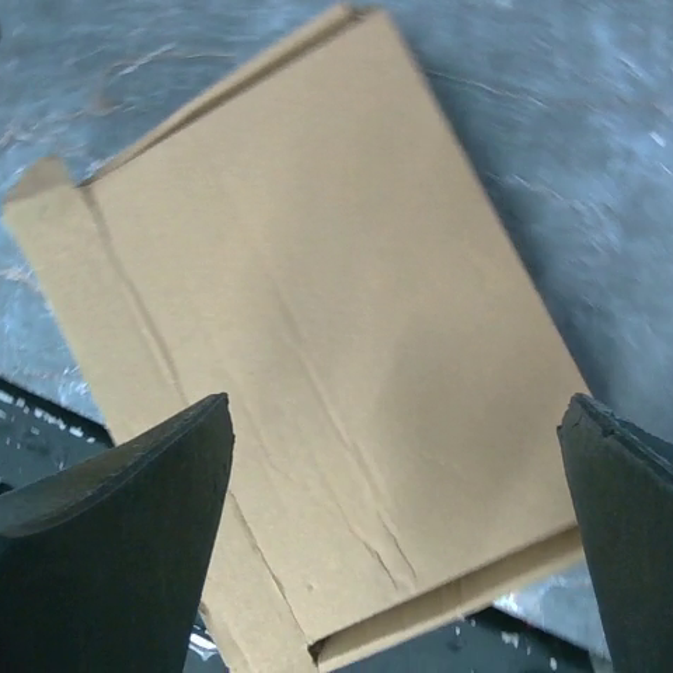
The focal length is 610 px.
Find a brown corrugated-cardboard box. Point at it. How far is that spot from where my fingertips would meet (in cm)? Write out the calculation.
Where the fingertips would meet: pixel (395, 406), depth ≈ 15.0 cm
Brown corrugated-cardboard box: pixel (279, 265), depth ≈ 22.1 cm
Ahead = object depth − fingertip depth = 22.1 − 15.0 = 7.1 cm
Right of the fingertips ≈ -4.3 cm
Down from the fingertips ≈ -4.3 cm
Straight-line distance = √(ahead² + right² + down²) = √(7.1² + (-4.3)² + (-4.3)²) = 9.3 cm
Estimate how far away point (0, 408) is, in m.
0.286
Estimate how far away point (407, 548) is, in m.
0.215
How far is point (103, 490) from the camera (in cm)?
8.7
